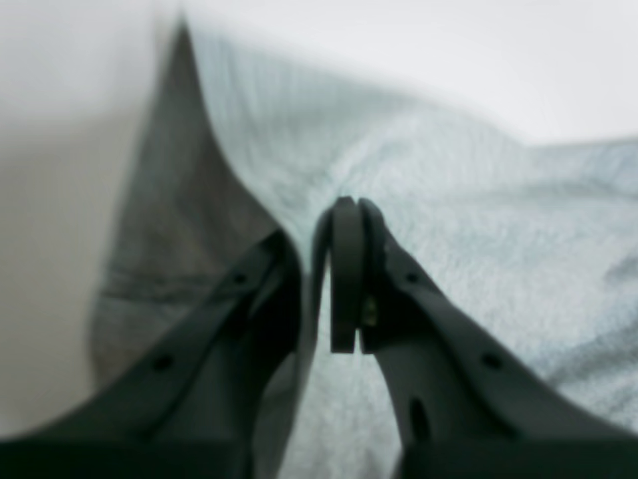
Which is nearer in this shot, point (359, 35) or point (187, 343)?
point (187, 343)

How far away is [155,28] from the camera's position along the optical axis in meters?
0.167

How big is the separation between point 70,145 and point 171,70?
54mm

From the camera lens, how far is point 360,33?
187 mm

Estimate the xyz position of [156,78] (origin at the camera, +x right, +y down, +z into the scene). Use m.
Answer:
(-0.073, -0.072, 0.165)

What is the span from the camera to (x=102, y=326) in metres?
0.148

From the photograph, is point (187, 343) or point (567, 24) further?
point (567, 24)

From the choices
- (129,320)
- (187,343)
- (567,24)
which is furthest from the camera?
(567,24)

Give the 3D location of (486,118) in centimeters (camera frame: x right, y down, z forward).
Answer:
(9.4, -6.8, 19.9)

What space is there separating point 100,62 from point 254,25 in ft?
0.235

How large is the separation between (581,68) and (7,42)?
0.970 ft

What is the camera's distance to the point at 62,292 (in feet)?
0.501

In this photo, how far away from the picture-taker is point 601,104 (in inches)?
8.39

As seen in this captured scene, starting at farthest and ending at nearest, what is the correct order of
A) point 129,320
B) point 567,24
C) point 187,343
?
point 567,24 > point 129,320 > point 187,343

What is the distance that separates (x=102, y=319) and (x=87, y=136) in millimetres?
78

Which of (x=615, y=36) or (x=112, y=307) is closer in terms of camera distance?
(x=112, y=307)

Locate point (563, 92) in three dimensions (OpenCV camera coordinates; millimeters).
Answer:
(146, -88, 209)

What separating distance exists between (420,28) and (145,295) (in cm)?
19.1

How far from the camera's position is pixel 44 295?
0.151 meters

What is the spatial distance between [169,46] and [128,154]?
5.3 centimetres

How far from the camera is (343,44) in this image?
185 millimetres

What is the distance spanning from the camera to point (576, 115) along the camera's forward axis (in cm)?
20.9

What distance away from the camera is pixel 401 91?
0.614 feet
